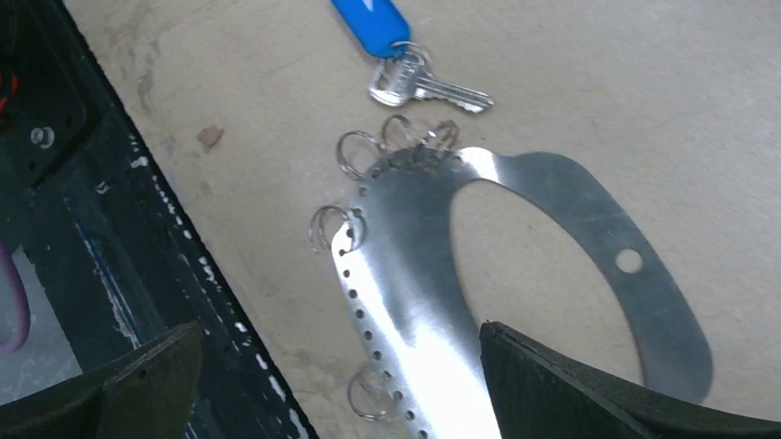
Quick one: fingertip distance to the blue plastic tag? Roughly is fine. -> ~0.14 m
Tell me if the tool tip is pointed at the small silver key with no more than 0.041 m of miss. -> Yes
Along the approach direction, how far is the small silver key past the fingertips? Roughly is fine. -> ~0.11 m
